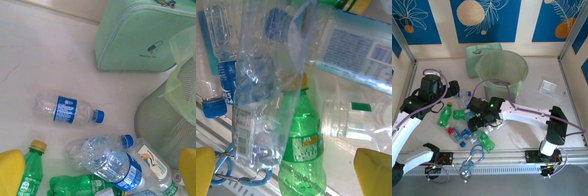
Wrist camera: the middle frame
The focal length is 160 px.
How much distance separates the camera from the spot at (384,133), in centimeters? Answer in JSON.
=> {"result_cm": 15.9}
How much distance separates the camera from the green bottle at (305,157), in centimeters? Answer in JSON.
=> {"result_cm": 17.1}
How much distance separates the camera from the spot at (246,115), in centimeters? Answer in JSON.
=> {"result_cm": 12.0}
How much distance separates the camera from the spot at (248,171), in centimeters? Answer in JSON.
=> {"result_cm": 26.5}
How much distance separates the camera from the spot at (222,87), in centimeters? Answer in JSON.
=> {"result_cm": 17.1}
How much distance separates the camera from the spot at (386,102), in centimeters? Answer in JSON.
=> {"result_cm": 16.7}
